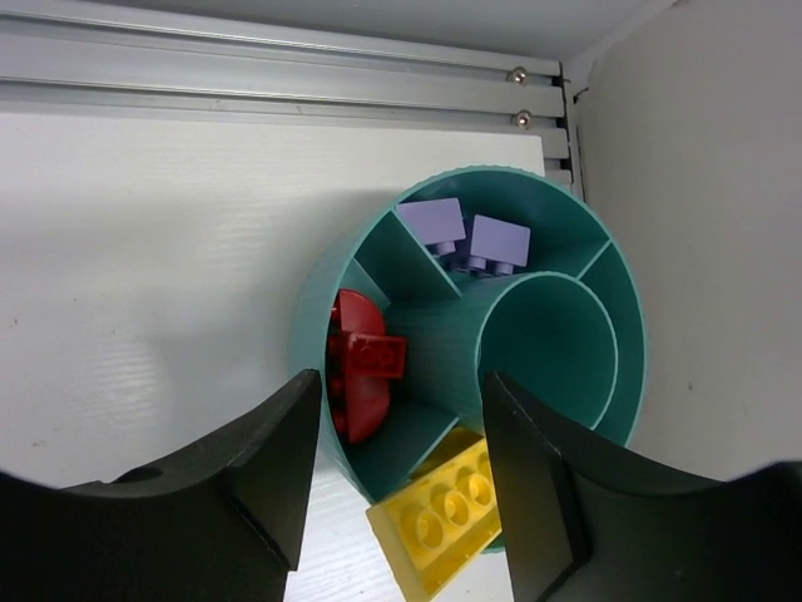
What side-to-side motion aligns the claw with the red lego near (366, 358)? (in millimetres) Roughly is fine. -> 14 to the left
